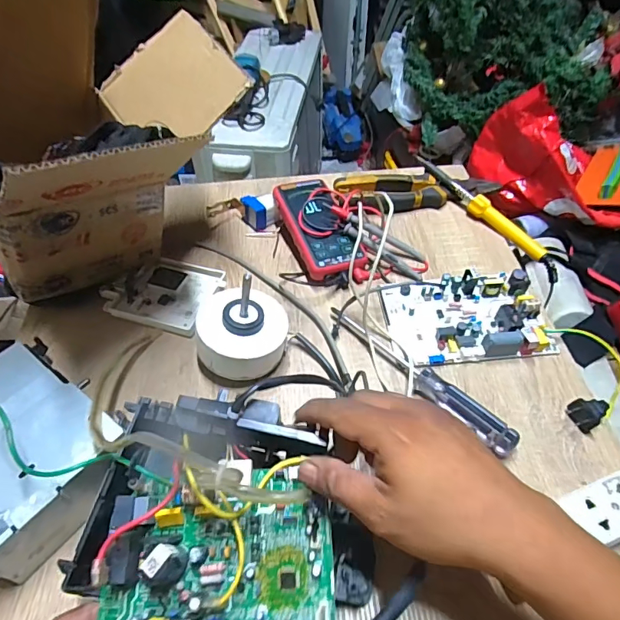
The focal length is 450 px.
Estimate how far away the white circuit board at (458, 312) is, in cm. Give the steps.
Edges: (385, 323), (541, 308)
Real size across the view: about 17.3 cm
Size in pixels = sqrt((541 - 385)^2 + (323 - 308)^2) = 157 px
Depth = focal length * real size / size in pixels = 450 * 17.3 / 157 = 49.6 cm
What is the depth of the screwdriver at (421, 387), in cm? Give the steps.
Edges: (331, 310), (516, 449)
Real size across the view: about 23.3 cm
Size in pixels = sqrt((516 - 331)^2 + (449 - 310)^2) = 231 px
Depth = focal length * real size / size in pixels = 450 * 23.3 / 231 = 45.4 cm
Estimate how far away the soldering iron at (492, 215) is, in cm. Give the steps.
Edges: (417, 154), (557, 272)
Real size across the view: about 24.8 cm
Size in pixels = sqrt((557 - 417)^2 + (272 - 154)^2) = 183 px
Depth = focal length * real size / size in pixels = 450 * 24.8 / 183 = 61.0 cm
